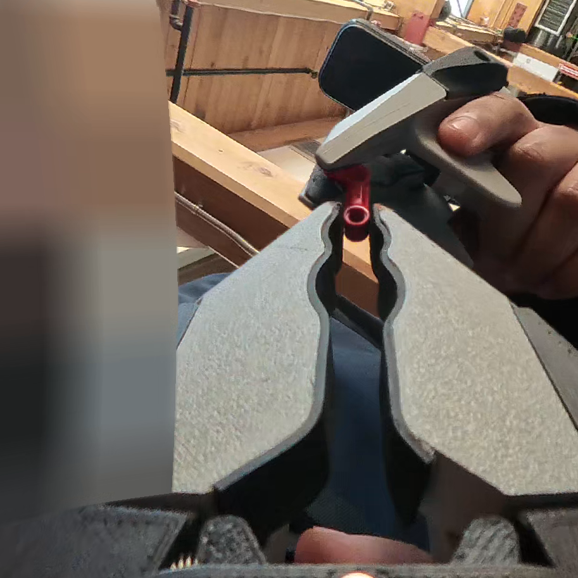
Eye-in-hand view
Query: Relative to the point at [295, 413], how far back does the point at [542, 156] sit? Report lengths in inches.
Result: 4.1 inches.
Query: If you measured straight from the point at [542, 156] to the point at [374, 166] with a ruler, what would you get? Report lengths in inches.
Result: 2.5 inches.
Query: Distance of the point at [249, 446] relative to the point at [513, 100]? Report lengths in inches.
Result: 7.2 inches.
Query: At what distance from the camera does the point at [249, 446] appear? Report lengths in inches.
Result: 2.8 inches.
